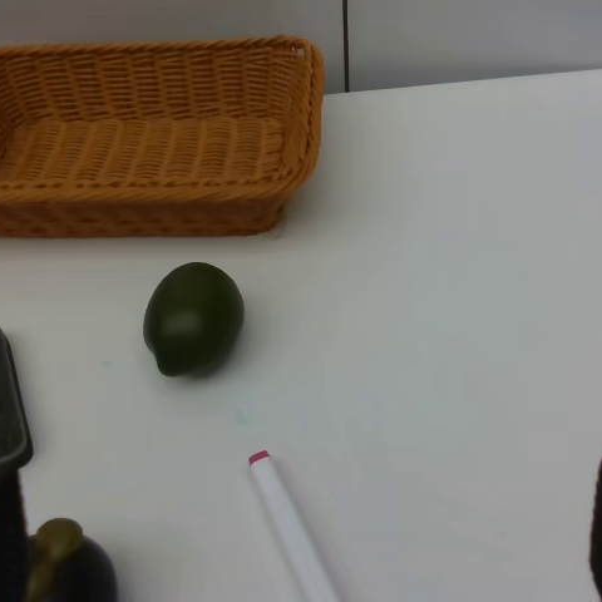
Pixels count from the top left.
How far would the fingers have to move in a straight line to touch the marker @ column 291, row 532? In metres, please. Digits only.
0.280
